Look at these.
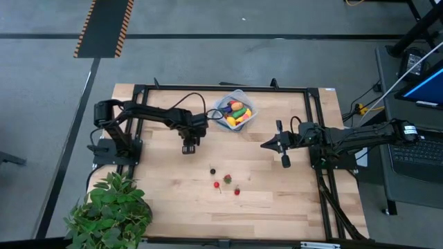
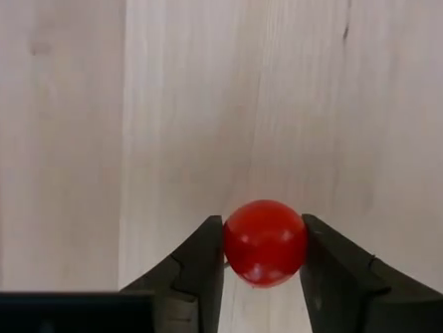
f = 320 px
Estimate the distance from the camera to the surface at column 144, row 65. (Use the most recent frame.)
approx. 10.7 cm
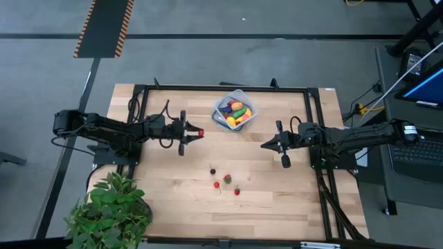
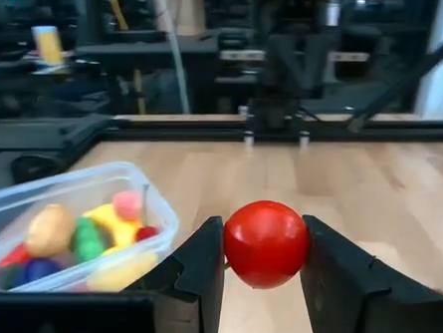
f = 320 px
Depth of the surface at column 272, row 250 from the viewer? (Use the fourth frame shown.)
approx. 8.1 cm
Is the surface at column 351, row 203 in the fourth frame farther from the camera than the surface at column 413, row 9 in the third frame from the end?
yes
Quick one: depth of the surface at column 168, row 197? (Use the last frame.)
approx. 46.3 cm
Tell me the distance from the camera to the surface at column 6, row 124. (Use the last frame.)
approx. 335.7 cm
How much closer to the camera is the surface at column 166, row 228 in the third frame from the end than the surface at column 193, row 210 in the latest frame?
31.5 cm
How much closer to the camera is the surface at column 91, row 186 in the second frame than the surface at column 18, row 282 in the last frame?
15.4 cm
